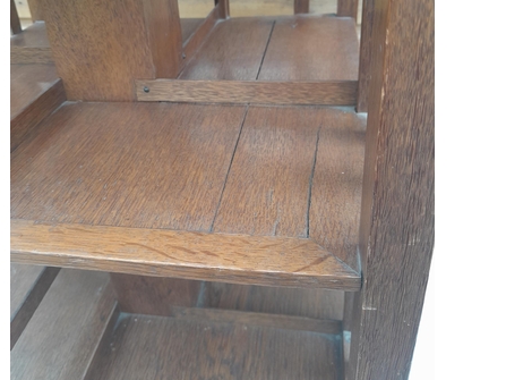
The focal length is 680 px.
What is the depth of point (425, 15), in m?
0.438
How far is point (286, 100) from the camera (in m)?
0.760
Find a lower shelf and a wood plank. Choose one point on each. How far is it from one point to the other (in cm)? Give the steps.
Lower shelf: pixel (191, 194), depth ≈ 62.2 cm
Wood plank: pixel (183, 254), depth ≈ 56.2 cm
Difference across the image ≈ 4.3 cm
Depth difference = 62.2 - 56.2 = 6.0 cm
Distance = √(difference across the image² + depth difference²) = √(4.3² + 6.0²) = 7.4 cm
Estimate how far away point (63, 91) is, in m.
0.801
